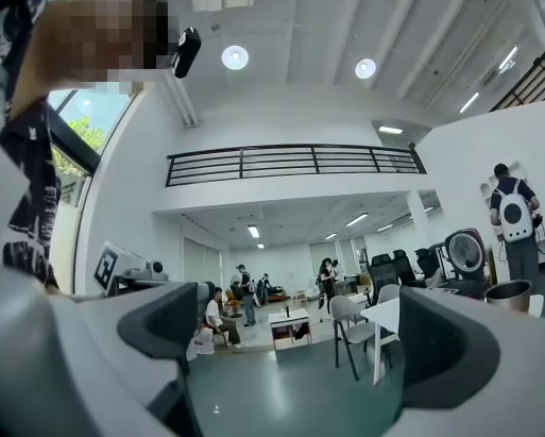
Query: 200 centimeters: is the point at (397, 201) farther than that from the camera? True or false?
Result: True
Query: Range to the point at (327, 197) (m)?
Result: Approx. 2.818 meters
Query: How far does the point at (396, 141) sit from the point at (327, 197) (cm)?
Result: Approx. 537.7 centimeters
